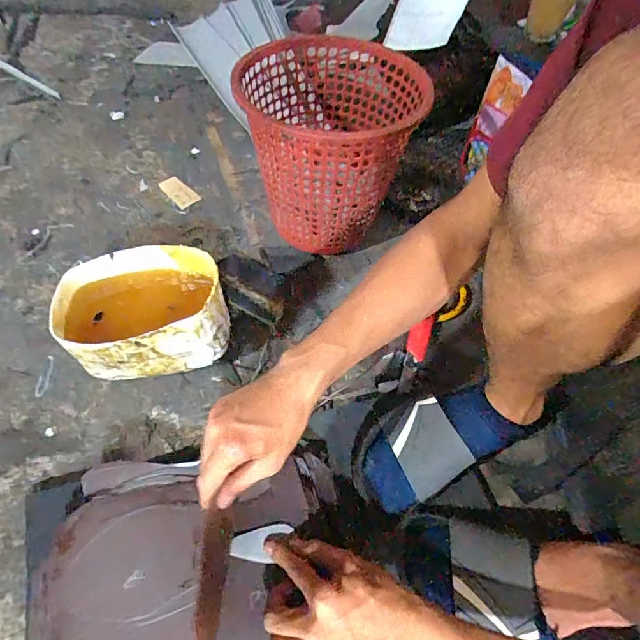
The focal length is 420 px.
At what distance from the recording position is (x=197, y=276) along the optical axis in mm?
559

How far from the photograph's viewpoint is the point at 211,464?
0.353m

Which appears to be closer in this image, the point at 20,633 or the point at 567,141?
the point at 567,141

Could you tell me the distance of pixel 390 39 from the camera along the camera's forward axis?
0.710 metres

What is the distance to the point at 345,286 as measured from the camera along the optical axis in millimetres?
675

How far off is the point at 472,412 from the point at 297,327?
270 millimetres

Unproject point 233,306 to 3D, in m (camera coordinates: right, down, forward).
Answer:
(-0.124, -0.019, 0.606)

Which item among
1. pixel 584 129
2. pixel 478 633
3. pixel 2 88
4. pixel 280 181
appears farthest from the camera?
pixel 2 88

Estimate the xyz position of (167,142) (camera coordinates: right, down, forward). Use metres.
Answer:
(-0.301, -0.351, 0.833)

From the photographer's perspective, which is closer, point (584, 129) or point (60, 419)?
point (584, 129)

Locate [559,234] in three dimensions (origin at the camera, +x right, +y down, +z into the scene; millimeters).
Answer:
(115, -41, 203)

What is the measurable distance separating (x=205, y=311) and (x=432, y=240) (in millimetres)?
268

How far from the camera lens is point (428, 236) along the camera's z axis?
0.400 metres

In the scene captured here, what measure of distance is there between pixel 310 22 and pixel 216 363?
980 millimetres

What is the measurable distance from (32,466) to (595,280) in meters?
0.608

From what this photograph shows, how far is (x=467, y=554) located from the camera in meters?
0.438

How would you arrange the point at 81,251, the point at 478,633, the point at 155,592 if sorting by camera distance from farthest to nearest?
the point at 81,251
the point at 155,592
the point at 478,633

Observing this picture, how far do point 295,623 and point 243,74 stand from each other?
0.625 meters

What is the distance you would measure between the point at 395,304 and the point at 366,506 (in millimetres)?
235

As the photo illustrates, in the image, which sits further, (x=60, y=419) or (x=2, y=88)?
(x=2, y=88)

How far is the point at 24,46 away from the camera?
38.32 inches

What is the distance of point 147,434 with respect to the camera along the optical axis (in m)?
0.542

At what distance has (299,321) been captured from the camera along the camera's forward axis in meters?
0.635
